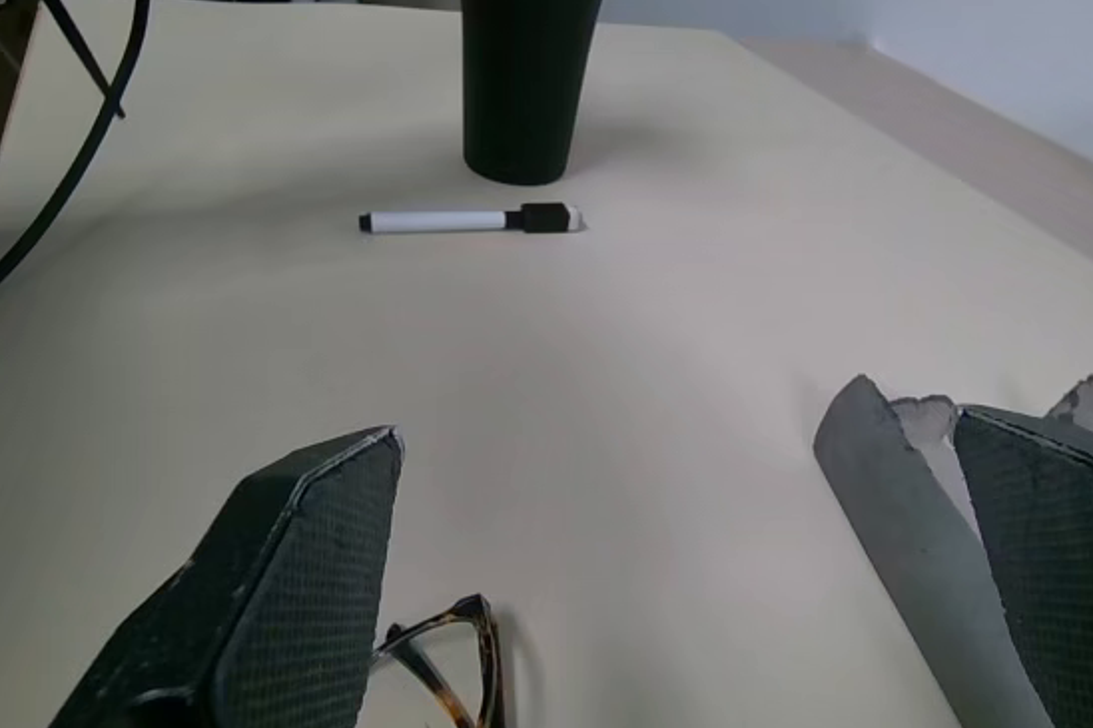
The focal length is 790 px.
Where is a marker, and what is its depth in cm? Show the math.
Location: (537, 218)
Endpoints: (359, 220), (581, 218)
Size in pixels = sqrt((581 - 359)^2 + (220 - 218)^2) = 222 px
Real size ≈ 11.0 cm
Distance from the camera = focal length * real size / size in pixels = 790 * 11.0 / 222 = 39.1 cm
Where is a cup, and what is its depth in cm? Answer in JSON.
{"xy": [511, 62], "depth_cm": 39.3}
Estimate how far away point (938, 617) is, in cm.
22.1
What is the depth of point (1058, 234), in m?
0.524
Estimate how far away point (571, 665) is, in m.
0.216
